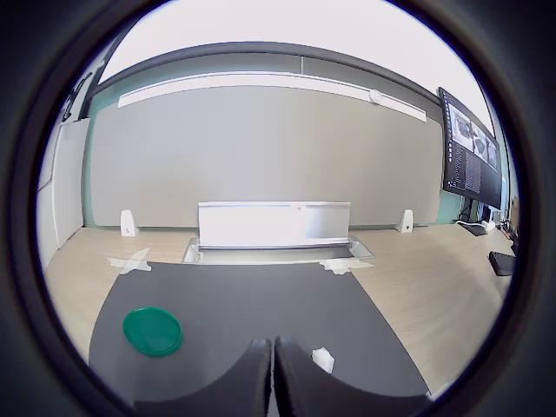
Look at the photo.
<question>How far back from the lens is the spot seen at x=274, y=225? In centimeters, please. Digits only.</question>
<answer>49.5</answer>
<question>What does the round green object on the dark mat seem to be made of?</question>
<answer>It seems to be made of plastic.</answer>
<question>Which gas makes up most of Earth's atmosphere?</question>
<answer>Nitrogen.</answer>
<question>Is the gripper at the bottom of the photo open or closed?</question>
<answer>It looks closed or nearly closed, with its dark fingers close together.</answer>
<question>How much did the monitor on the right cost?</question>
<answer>Can't tell from the photo.</answer>
